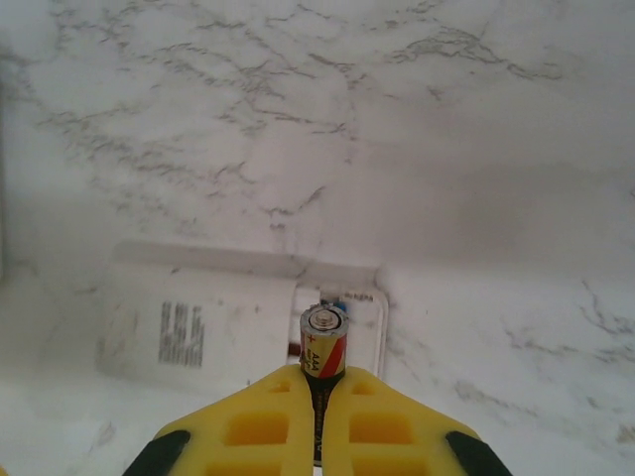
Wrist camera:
<question>For this image, determine the depth of the surface at (372, 291).</question>
<answer>6.4 in</answer>
<question>camera to the surface at (426, 205) longer than camera to the surface at (78, 126)?</question>
<answer>No</answer>
<question>At what distance from the camera does the surface at (90, 230) appear?</question>
<answer>7.7 in</answer>
<question>Say which is more distant from the camera: the surface at (396, 340) or the surface at (175, 239).</question>
<answer>The surface at (175, 239)</answer>
<question>The surface at (396, 340) is how far from the surface at (146, 155)?</question>
<answer>5.7 in</answer>
<question>Given 3 in, is the surface at (146, 155) nearer the camera than that?</question>
<answer>No</answer>
